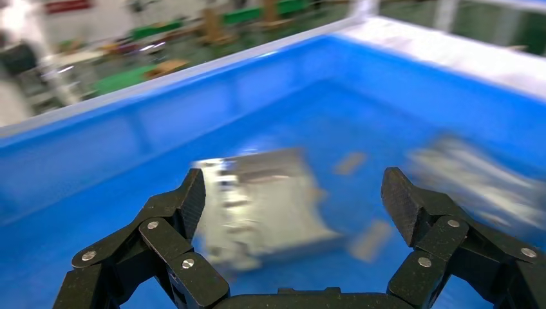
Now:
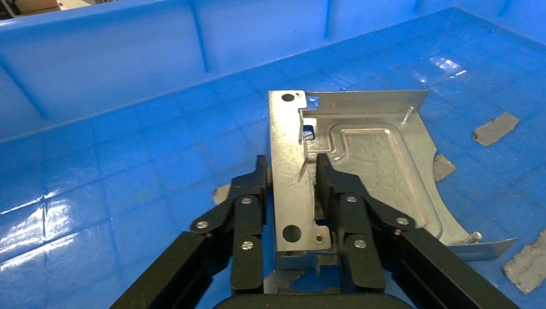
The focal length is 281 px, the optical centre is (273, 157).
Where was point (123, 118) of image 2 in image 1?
[76, 200]
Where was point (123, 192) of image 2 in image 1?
hidden
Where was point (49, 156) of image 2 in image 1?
[9, 244]
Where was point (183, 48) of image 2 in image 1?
[123, 139]
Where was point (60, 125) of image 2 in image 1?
[16, 215]
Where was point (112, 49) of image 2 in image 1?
[65, 149]
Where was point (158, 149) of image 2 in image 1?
[110, 221]
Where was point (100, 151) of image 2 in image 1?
[59, 231]
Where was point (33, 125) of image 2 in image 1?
out of view
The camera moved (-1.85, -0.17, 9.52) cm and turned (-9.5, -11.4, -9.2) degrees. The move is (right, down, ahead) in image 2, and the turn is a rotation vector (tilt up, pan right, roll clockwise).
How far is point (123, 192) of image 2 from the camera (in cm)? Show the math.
Match in image 1: hidden, so can't triangulate
Depth ≈ 21.0 cm
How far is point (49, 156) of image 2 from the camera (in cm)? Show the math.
Match in image 1: (9, 244)
Lens distortion: small
Corrected for the turn = (9, 244) rotated by (9.5, 11.4, 9.2) degrees = (98, 155)
Disparity in x = 98 − 49 = 49 px
Pixels from centre = 98 − 273 = -175 px
Depth = (focal length × move right − pixels from centre × move ahead) / disparity = (281 × (-1.85) − (-175) × 9.52) / 49 = (-519.85 − (-1666)) / 49 = 1146.15 / 49 = 23.4 cm
